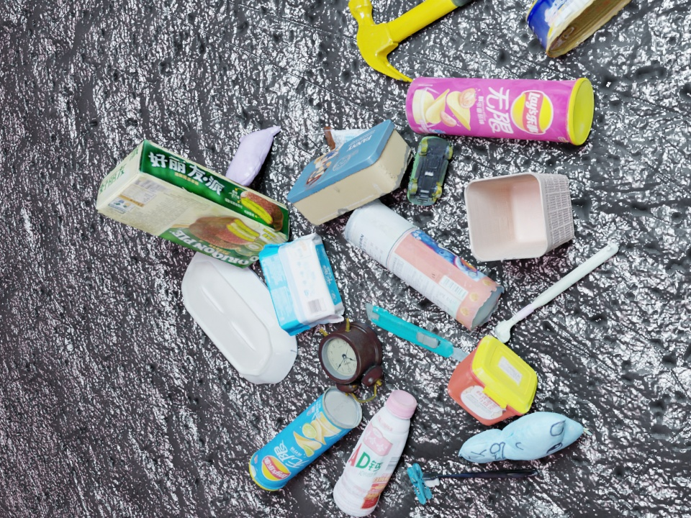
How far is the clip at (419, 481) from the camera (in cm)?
94.1
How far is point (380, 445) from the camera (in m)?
0.912
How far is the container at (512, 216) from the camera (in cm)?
74.8
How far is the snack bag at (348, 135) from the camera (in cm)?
90.0
